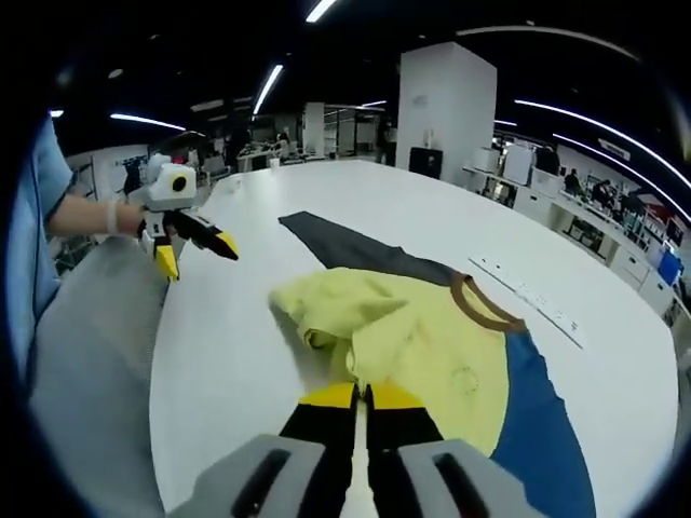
Input: Which is closer to the camera if you compare the point at (172, 284) and the yellow garment near (421, 340)?
(1) the yellow garment near (421, 340)
(2) the point at (172, 284)
Output: (1) the yellow garment near (421, 340)
Input: Quick one: the point at (171, 192) nearer the lens than the point at (191, 221)?
(1) Yes
(2) No
Output: (1) Yes
Input: I'd like the distance from the camera to the point at (510, 218).
(1) 461 millimetres
(2) 1034 millimetres
(3) 690 millimetres
(4) 1548 millimetres
Output: (3) 690 millimetres
Input: Does the point at (180, 336) fall at a range of less than 170 millimetres from the camera?
(1) Yes
(2) No
Output: (2) No
Input: How much distance separates the camera from the point at (449, 303)?
(1) 304 millimetres
(2) 566 millimetres
Output: (1) 304 millimetres
Input: From the camera, how far is the point at (353, 230)?
(1) 2343 millimetres
(2) 1086 millimetres
(3) 233 millimetres
(4) 503 millimetres
Output: (4) 503 millimetres
Input: I'm wondering how far the yellow garment near (421, 340) is from the point at (171, 192).
(1) 378 millimetres
(2) 717 millimetres
(3) 2575 millimetres
(4) 1359 millimetres
Output: (1) 378 millimetres
